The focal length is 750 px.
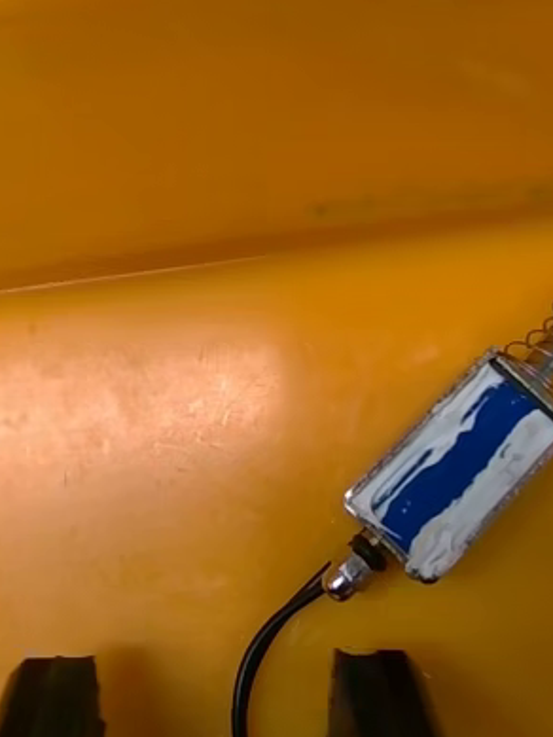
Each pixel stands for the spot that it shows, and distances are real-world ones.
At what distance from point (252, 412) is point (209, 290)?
2.1 centimetres

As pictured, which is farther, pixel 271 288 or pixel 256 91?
pixel 271 288

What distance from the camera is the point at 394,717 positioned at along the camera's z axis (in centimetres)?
8.9

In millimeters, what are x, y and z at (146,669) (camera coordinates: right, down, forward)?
(-20, 45, 113)

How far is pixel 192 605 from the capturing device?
0.114 meters

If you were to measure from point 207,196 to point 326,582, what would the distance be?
0.058 metres

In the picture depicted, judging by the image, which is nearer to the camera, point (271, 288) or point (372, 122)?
point (372, 122)

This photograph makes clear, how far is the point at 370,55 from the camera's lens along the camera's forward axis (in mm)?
77

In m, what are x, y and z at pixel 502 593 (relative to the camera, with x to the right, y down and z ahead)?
(0.032, 0.032, 0.111)

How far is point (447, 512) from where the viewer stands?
0.102 m

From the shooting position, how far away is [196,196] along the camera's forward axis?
4.03 inches

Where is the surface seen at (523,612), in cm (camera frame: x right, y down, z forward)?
(3.5, 3.5, 11.0)

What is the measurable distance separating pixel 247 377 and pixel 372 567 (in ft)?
0.112

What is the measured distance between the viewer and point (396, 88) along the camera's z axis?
83mm

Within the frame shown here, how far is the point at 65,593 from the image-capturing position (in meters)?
0.116

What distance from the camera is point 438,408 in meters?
0.105

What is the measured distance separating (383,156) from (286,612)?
6.7 cm

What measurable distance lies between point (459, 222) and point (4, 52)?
0.074m

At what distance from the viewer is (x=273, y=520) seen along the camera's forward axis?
115 millimetres

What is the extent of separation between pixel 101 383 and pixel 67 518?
22mm
